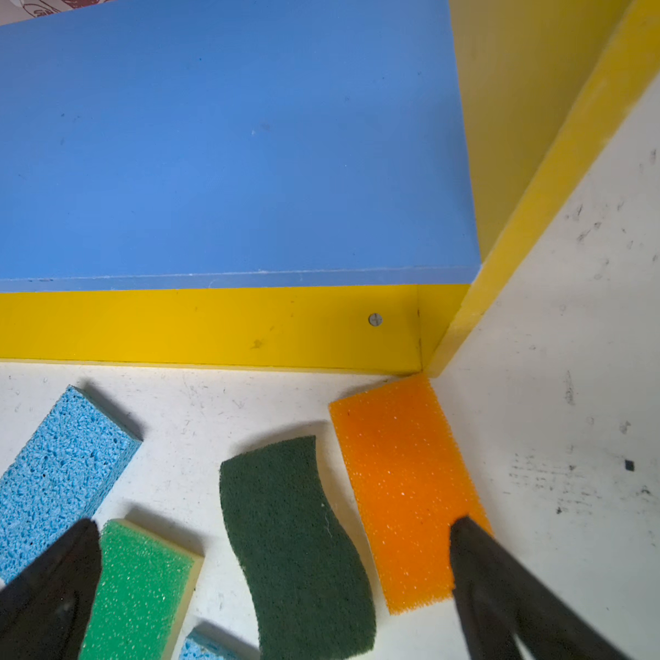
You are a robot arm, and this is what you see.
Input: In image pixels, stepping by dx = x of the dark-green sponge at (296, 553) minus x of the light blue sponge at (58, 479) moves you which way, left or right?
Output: right
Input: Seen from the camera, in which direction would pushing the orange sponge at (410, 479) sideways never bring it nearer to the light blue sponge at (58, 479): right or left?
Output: right
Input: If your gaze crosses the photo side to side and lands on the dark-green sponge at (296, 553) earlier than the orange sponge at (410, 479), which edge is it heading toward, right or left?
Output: right
